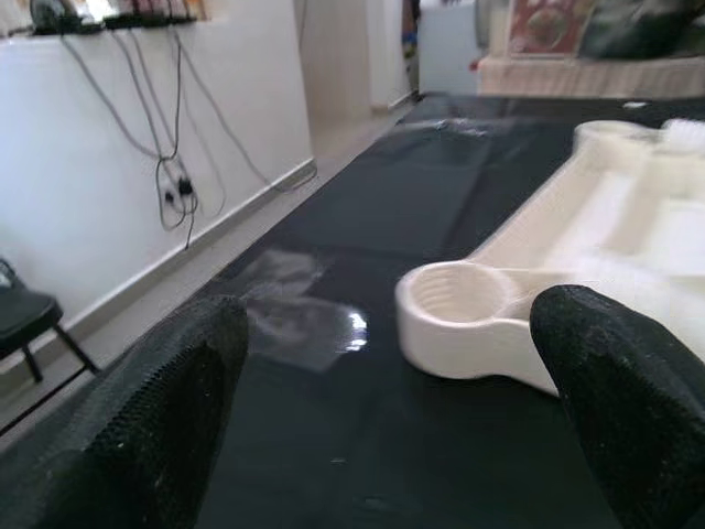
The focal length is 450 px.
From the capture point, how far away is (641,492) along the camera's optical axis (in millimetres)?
68

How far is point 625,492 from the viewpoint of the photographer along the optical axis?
0.07 m

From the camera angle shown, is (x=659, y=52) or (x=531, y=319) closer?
(x=531, y=319)

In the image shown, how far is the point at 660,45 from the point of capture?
3.099ft

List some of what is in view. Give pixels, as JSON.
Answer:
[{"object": "threaded socket", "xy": [457, 304]}]

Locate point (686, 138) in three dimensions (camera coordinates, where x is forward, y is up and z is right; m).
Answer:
(0.329, 0.091, 0.243)

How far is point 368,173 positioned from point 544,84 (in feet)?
2.69

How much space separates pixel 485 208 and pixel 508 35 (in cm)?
87.1

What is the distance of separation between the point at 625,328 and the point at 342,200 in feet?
1.05

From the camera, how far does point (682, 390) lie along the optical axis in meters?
0.06

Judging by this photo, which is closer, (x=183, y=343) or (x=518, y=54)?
(x=183, y=343)

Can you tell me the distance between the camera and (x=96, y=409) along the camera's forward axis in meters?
0.06

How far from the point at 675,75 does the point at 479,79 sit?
0.41m

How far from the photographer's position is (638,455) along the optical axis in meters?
0.07

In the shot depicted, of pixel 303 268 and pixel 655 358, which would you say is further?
pixel 303 268

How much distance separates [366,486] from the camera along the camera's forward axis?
172 mm

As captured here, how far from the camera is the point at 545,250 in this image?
28.4 centimetres

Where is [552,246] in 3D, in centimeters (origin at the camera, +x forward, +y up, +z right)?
(28.9, 1.0, 12.7)
